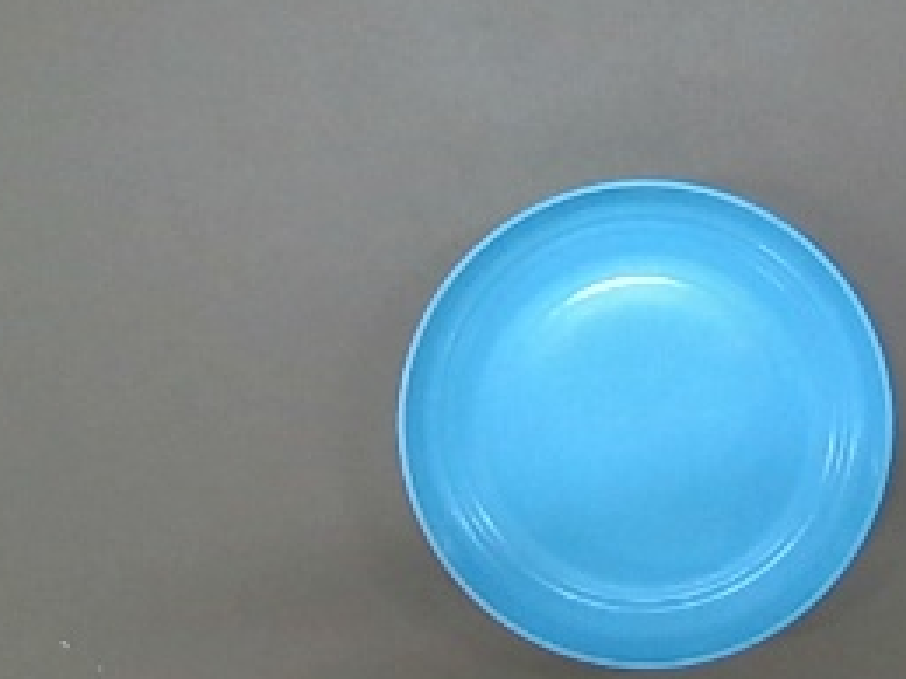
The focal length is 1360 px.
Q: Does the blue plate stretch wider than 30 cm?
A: no
